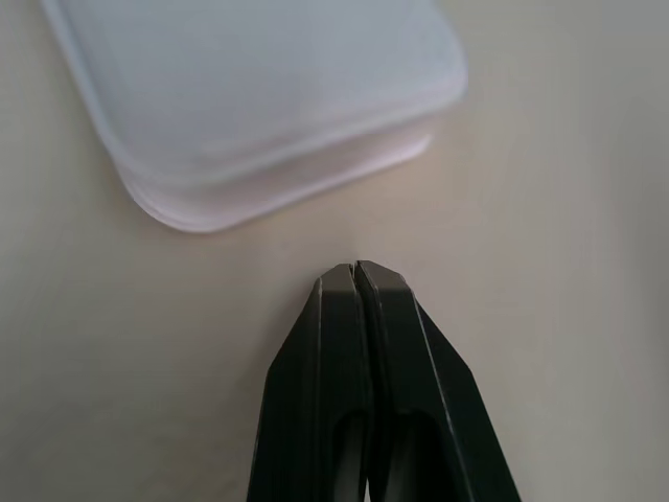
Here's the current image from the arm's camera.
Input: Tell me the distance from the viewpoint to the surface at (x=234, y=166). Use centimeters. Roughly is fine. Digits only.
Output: 9
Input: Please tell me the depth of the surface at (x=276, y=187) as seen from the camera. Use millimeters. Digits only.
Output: 95
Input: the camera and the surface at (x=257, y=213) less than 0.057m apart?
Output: No.
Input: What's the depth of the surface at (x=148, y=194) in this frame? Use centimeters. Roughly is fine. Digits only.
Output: 9
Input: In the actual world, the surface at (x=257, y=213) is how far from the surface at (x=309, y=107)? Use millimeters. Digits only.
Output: 28
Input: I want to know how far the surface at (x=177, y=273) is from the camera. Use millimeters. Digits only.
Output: 92
